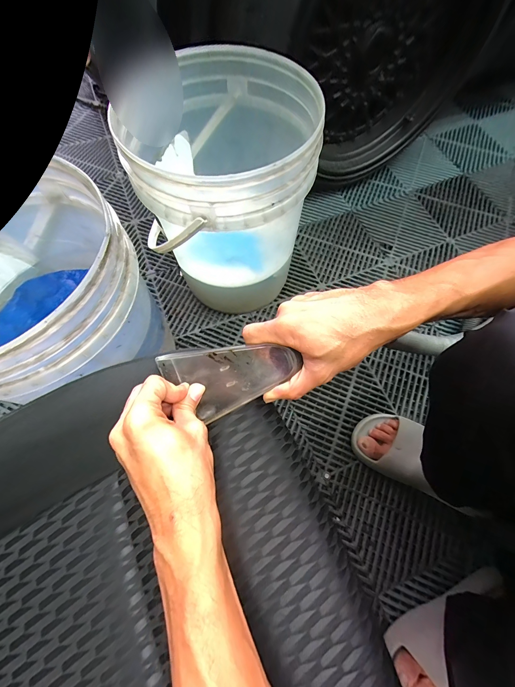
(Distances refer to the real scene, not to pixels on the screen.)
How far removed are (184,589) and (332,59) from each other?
34.58 inches

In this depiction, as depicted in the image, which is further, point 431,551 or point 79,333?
point 431,551

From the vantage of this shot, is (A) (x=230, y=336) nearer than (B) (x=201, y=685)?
No

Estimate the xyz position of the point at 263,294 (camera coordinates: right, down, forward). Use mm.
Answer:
(14, -111, 633)

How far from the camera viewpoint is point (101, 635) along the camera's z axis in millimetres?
251

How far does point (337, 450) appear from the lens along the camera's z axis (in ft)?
1.884

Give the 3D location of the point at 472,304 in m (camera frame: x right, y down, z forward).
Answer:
(0.218, -0.039, 0.284)

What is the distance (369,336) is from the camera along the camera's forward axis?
0.249 m

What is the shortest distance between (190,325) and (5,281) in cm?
34.3

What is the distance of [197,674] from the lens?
0.522 feet

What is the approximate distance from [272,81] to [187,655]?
679 millimetres

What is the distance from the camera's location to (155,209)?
1.342ft

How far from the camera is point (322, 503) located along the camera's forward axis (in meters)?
0.296

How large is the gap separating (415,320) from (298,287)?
1.600 ft

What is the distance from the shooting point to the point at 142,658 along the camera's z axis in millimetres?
248

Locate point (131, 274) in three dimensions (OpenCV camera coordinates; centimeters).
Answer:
(-16.3, -8.9, 36.1)

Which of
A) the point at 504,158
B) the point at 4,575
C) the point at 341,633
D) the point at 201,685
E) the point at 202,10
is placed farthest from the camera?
the point at 504,158

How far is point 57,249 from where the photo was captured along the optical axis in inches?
19.47

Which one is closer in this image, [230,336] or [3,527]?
[3,527]

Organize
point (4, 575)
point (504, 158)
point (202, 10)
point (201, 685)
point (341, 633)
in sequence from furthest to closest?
point (504, 158) > point (202, 10) > point (4, 575) > point (341, 633) > point (201, 685)

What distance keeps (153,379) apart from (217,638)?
182mm

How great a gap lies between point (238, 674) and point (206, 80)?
717 millimetres

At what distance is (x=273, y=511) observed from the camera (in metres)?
0.276
